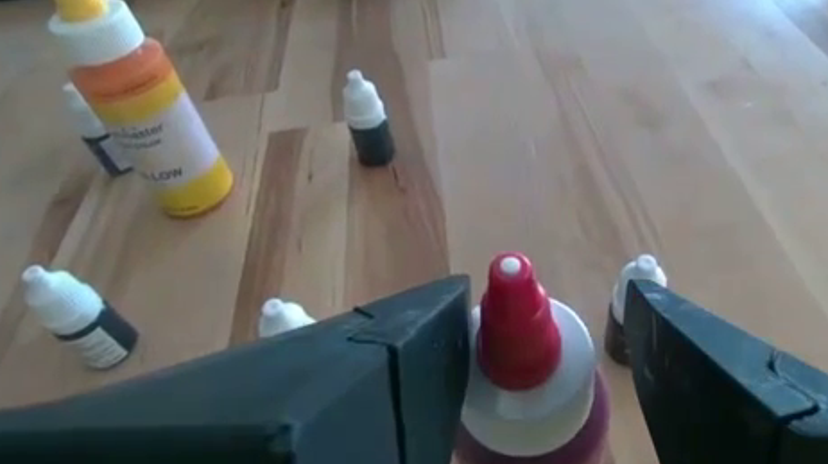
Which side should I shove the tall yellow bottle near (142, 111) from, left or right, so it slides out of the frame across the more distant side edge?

left

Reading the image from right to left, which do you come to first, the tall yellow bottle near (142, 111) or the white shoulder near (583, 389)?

the white shoulder

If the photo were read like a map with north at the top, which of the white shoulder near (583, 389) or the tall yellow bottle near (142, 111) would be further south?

the white shoulder

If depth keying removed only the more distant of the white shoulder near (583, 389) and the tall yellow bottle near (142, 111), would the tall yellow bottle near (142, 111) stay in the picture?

no

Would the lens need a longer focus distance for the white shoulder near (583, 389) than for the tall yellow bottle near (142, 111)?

no

